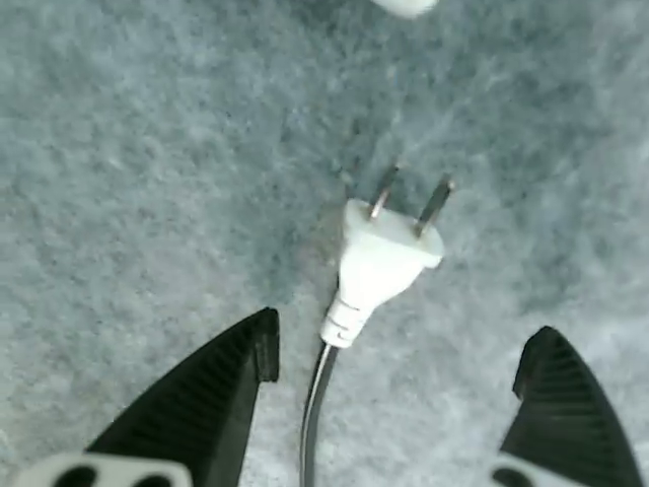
depth from camera for point (x=490, y=302)
0.132 meters
Taking 0.06 meters as the threshold, is point (x=624, y=44) beyond it from the camera? (yes/no)
yes
how far away is point (x=391, y=94) from the camera in this shot
0.110 meters
From the camera, how far is point (x=203, y=240)?
0.122 meters
Quick sanity check: point (x=307, y=327) more than 0.2 meters out from the camera? (yes/no)
no
Based on this photo, what's the distance between point (x=624, y=44) and point (x=350, y=319)?
0.096 meters
What's the depth to point (x=350, y=319)?
0.130 meters
